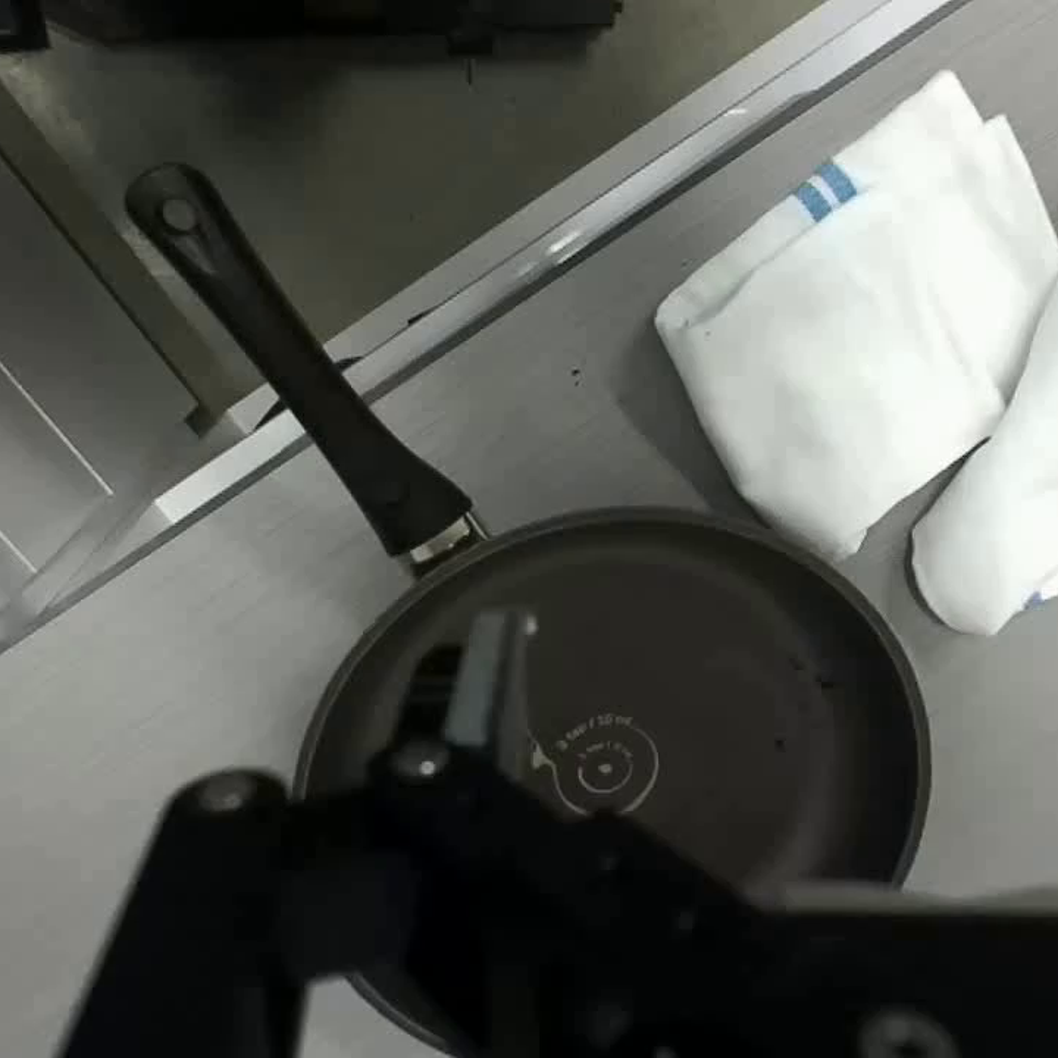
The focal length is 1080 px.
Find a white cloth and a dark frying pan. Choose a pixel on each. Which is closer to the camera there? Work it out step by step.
White cloth: at (848, 328), depth ~ 52.0 cm
Dark frying pan: at (731, 725), depth ~ 58.7 cm
Compare the depths: 52.0 < 58.7
Closer to the camera: white cloth
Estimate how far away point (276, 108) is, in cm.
133.9
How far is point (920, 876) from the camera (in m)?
0.65
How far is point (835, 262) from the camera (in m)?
0.51
